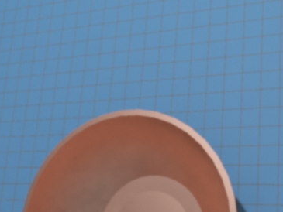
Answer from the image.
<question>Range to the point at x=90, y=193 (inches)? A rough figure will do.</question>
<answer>It's roughly 13 in from the lens.</answer>
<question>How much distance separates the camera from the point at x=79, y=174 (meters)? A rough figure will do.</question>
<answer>Roughly 0.32 m.</answer>
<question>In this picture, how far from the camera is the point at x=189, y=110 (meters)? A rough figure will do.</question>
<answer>Close to 0.33 m.</answer>
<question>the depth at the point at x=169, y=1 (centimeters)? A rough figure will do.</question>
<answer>That's 35 cm.</answer>
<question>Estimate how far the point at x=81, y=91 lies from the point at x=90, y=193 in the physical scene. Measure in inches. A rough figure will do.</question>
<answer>3 in</answer>
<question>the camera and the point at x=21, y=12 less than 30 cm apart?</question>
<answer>No.</answer>
